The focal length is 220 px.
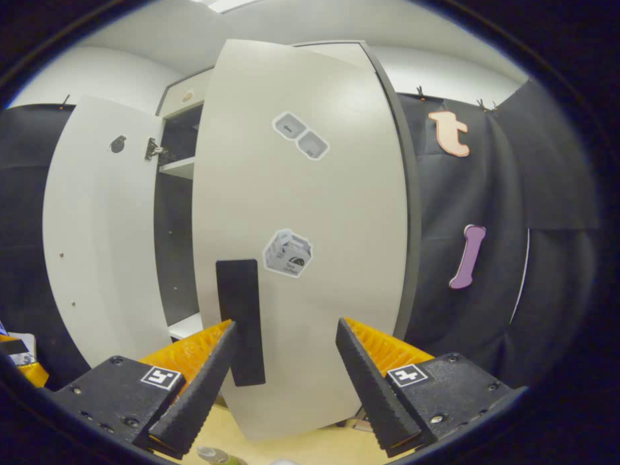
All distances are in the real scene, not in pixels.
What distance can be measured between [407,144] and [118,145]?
516mm

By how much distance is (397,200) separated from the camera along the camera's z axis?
253 millimetres

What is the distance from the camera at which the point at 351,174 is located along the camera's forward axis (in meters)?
0.236

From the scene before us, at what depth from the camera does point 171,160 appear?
16.01 inches

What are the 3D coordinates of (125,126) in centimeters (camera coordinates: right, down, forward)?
(-37.0, -26.6, 26.0)

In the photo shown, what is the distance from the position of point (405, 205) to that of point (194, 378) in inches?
11.18

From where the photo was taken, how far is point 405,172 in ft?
0.835

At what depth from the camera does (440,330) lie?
721 millimetres

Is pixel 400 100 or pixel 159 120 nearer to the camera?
pixel 159 120

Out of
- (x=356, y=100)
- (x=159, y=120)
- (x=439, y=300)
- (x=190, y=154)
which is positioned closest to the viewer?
(x=356, y=100)

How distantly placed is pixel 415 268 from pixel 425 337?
0.775 meters

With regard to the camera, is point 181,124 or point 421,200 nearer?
point 181,124

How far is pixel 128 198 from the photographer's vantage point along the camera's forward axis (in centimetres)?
30.6

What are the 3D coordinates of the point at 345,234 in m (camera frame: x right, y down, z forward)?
(0.041, 0.002, 0.237)

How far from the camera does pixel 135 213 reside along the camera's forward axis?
32.5 cm

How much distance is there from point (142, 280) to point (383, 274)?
1.487 feet

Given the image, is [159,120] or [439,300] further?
[439,300]

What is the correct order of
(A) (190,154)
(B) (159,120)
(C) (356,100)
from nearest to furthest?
(C) (356,100), (B) (159,120), (A) (190,154)

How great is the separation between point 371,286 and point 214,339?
19.5cm

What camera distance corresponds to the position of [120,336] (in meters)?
0.244

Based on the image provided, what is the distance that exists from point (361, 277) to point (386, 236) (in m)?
0.063

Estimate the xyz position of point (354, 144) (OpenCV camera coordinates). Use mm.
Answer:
(57, -120, 236)

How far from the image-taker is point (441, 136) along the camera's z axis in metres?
0.702
